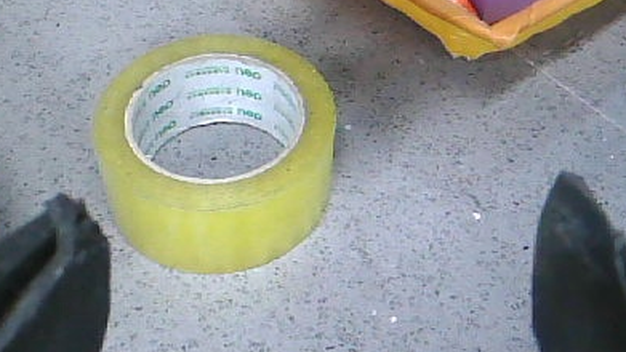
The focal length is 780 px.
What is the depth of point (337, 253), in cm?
36.9
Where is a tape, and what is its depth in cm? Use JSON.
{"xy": [189, 223], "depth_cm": 33.1}
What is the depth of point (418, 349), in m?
0.336
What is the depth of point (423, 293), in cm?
35.5
